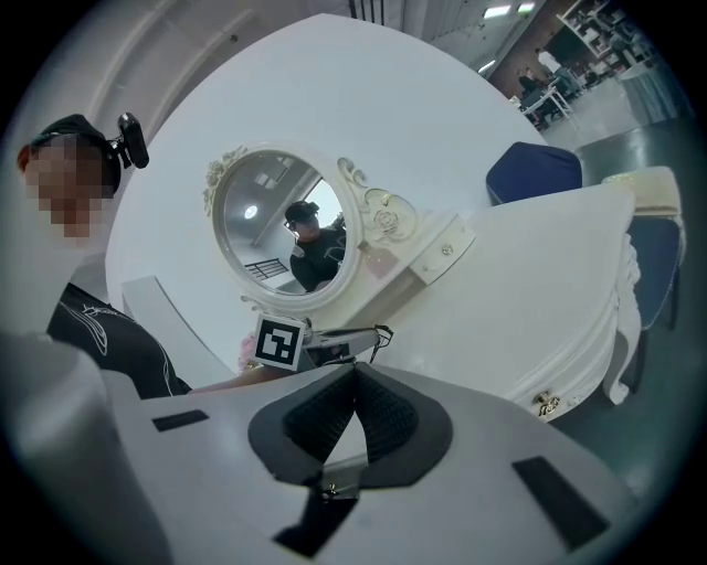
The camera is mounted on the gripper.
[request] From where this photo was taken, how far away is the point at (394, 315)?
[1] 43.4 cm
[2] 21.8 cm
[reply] [1]
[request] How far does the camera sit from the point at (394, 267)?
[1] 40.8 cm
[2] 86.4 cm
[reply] [1]
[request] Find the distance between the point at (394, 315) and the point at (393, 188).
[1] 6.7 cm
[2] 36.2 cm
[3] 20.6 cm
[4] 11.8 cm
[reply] [2]
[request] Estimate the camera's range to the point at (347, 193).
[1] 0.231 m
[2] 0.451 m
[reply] [2]
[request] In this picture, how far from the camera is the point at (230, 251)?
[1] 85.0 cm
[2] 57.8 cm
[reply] [2]
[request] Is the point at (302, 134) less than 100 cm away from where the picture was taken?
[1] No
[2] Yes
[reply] [2]
